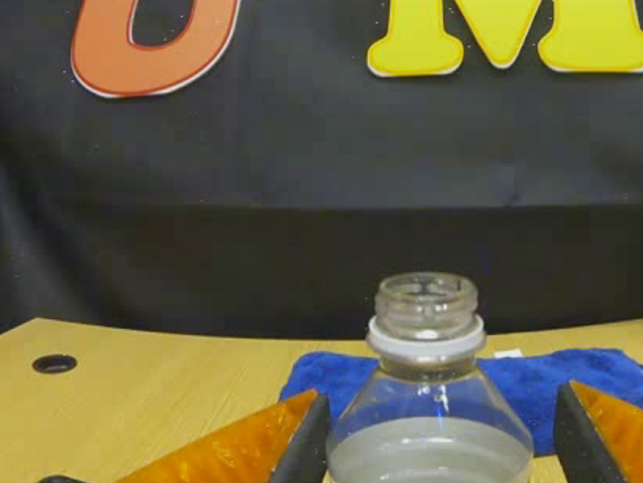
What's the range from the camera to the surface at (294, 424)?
Around 5.4 in
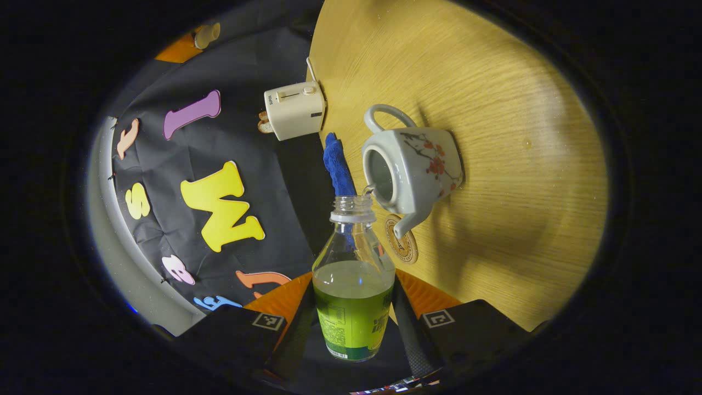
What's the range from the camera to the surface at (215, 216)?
Around 19.2 in
